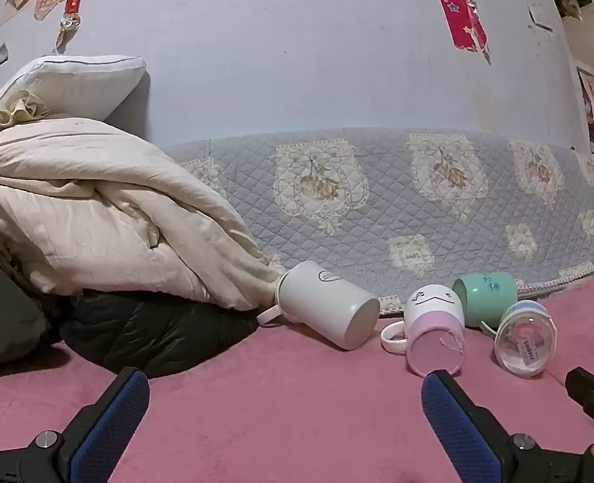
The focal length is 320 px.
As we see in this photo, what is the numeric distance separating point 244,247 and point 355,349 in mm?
225

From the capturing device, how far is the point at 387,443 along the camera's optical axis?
0.19 metres

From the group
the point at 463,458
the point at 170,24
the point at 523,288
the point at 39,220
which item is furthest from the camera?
the point at 170,24

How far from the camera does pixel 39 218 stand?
27.4cm

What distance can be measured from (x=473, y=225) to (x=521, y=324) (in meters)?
0.37

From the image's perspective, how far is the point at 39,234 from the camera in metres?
0.27

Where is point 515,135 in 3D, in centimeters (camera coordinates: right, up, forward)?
(62.0, 31.8, 73.0)

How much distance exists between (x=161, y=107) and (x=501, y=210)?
85.1 cm

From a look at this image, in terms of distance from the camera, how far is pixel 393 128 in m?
0.67

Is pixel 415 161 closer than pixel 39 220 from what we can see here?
No

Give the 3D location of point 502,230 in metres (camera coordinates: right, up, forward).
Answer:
(0.459, 0.036, 0.619)

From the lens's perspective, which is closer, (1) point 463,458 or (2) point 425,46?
(1) point 463,458

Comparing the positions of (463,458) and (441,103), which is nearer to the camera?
(463,458)

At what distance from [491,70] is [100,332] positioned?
1066mm

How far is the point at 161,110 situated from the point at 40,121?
40.2cm

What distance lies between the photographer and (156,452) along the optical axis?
18.0 centimetres

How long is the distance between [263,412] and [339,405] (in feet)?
0.22

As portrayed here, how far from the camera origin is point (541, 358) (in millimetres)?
274

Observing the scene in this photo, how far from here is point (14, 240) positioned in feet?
0.91

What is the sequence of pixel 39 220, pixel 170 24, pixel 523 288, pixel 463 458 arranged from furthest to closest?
1. pixel 170 24
2. pixel 523 288
3. pixel 39 220
4. pixel 463 458

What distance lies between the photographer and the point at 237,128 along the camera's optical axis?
72.9cm

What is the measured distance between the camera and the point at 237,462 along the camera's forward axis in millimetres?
178

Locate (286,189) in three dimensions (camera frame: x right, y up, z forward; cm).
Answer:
(-2.0, 10.5, 64.9)
